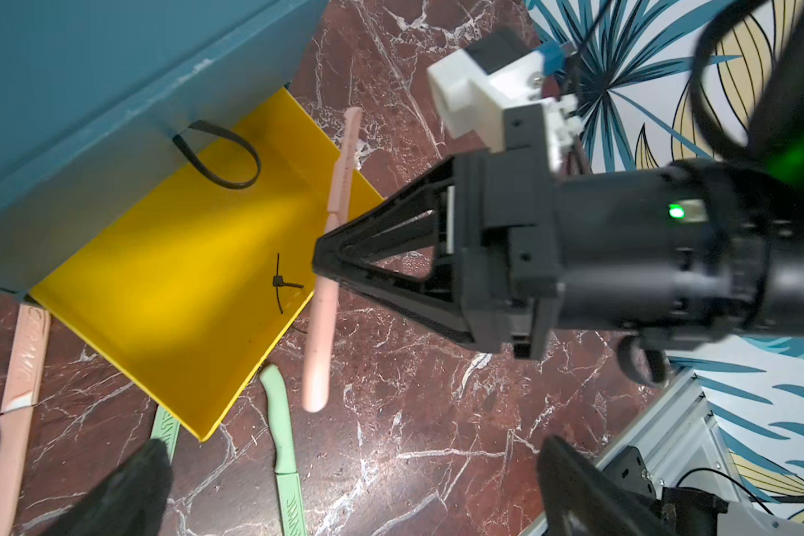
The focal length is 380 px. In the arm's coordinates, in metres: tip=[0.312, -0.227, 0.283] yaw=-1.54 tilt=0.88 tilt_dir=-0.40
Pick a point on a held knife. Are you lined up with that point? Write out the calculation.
Held knife: pixel (317, 347)
Where the gripper would land if lowered vertically: (211, 392)
Error right in the picture ≈ 0.020 m
Error up in the picture ≈ 0.028 m
Picture right, in the arm's axes = (cos(yaw), sin(yaw)) = (cos(-1.54), sin(-1.54)) = (0.031, -1.000)
Picture up, in the arm's axes = (-sin(yaw), cos(yaw)) = (1.000, 0.031)
Move = error right · picture right + error up · picture up = 0.020 · (0.031, -1.000) + 0.028 · (1.000, 0.031) = (0.029, -0.019) m
New position = tip + move = (0.312, -0.227) + (0.029, -0.019) = (0.341, -0.246) m
Length of the move = √(0.029² + (-0.019)²) = 0.035 m
Lined up (within 0.02 m)? 0.035 ≥ 0.02, so no
